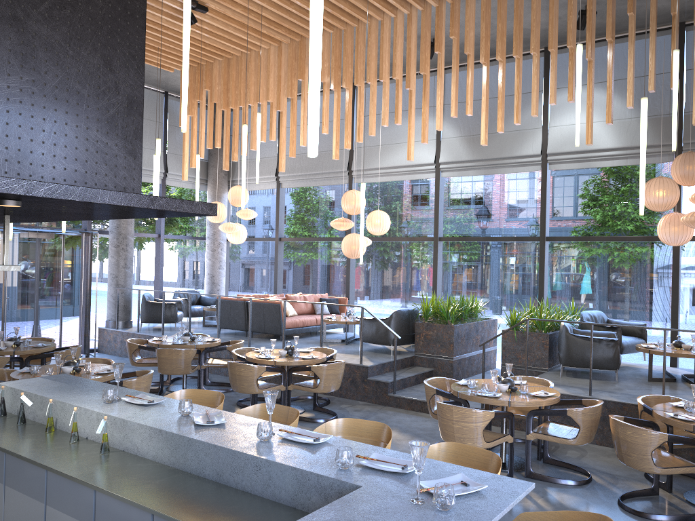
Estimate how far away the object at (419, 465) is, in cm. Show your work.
Opposite edges: (419, 440), (419, 504)
True span ≈ 24.7 cm
Span in the image = 504 - 440 = 64 px
Focal length ≈ 600 px
Distance from the camera = focal length × true span / span in the image = 600 × 24.7 / 64 = 231.6 cm
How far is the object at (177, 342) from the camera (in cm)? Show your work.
Opposite edges: (166, 343), (188, 342)
True span ≈ 32.4 cm
Span in the image = √((188 - 166)² + (343 - 342)²) = 22 px
Distance from the camera = focal length × true span / span in the image = 600 × 32.4 / 22 = 883.6 cm
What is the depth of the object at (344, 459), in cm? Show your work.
Opposite edges: (344, 446), (344, 469)
True span ≈ 10.3 cm
Span in the image = 469 - 446 = 23 px
Distance from the camera = focal length × true span / span in the image = 600 × 10.3 / 23 = 268.7 cm
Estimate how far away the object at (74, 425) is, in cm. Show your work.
Opposite edges: (76, 407), (74, 443)
True span ≈ 21.3 cm
Span in the image = √((76 - 74)² + (443 - 407)²) = 36 px
Distance from the camera = focal length × true span / span in the image = 600 × 21.3 / 36 = 355.0 cm
